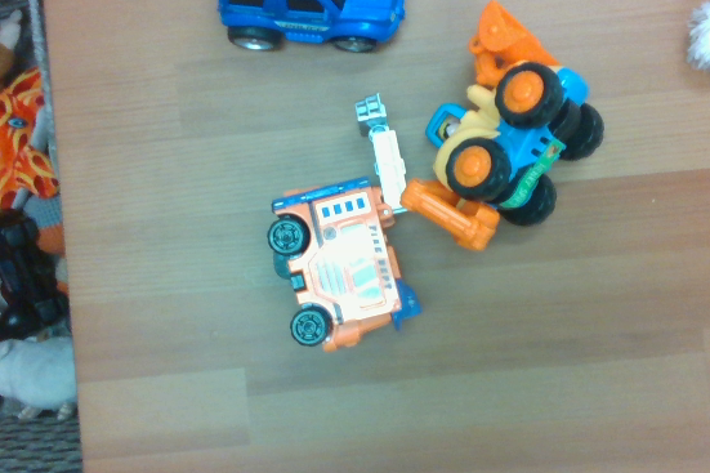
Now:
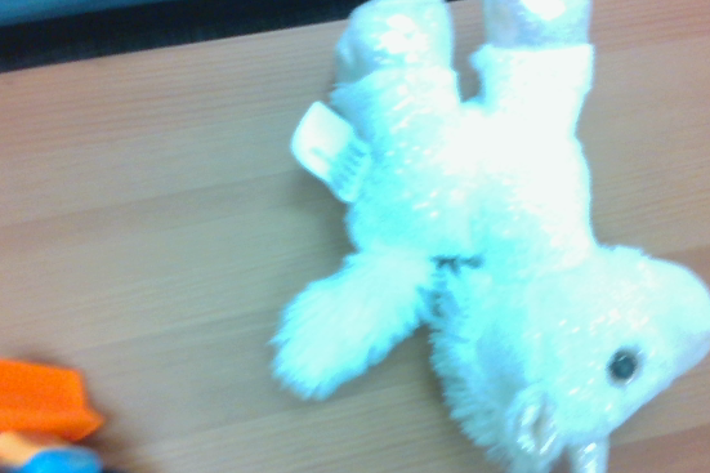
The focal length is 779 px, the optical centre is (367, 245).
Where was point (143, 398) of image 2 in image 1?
[584, 67]
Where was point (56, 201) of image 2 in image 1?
out of view
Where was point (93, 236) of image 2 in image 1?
out of view
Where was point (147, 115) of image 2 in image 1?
out of view
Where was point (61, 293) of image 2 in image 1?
out of view
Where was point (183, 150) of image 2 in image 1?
out of view
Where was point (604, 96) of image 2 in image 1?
out of view
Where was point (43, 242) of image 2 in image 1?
out of view
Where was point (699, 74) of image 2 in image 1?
out of view
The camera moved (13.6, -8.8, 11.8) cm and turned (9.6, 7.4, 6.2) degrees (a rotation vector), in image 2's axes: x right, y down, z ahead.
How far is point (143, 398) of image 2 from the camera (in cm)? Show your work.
In image 1: (584, 67)
Lens distortion: small
Without the rotation = (584, 67) rotated by (-9.6, -7.4, -6.2) degrees = (462, 187)
Disparity in x = 462 - 143 = 319 px
Pixels from centre = 462 - 367 = 95 px
Depth = (focal length * move right - pixels from centre * move ahead) / disparity = (779 * 13.6 - 95 * 11.8) / 319 = (10594.4 - 1121) / 319 = 9473.4 / 319 = 29.7 cm
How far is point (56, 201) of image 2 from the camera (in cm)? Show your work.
In image 1: out of view, so can't triangulate
Depth ~ 31.4 cm
